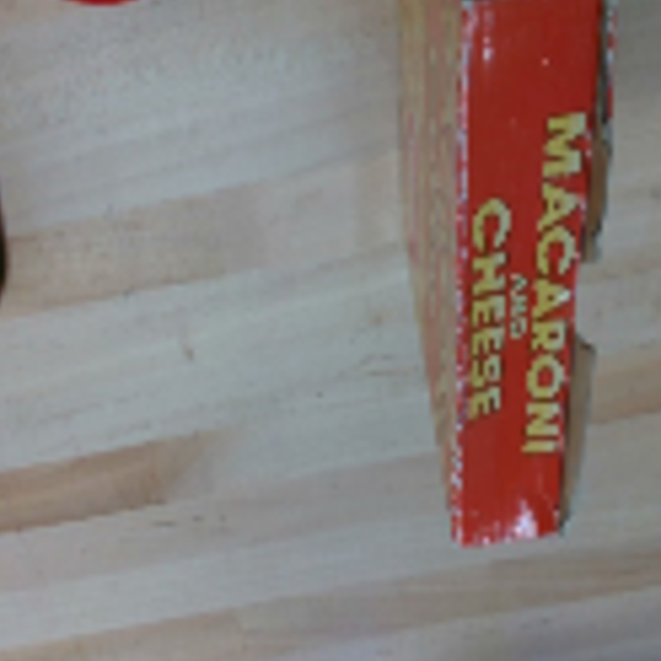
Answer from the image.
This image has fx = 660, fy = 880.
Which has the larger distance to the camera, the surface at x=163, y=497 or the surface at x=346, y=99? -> The surface at x=163, y=497
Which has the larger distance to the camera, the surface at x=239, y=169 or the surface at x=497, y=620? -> The surface at x=497, y=620
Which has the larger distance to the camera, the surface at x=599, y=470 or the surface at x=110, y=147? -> The surface at x=599, y=470
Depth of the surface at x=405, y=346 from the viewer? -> 36.1 cm
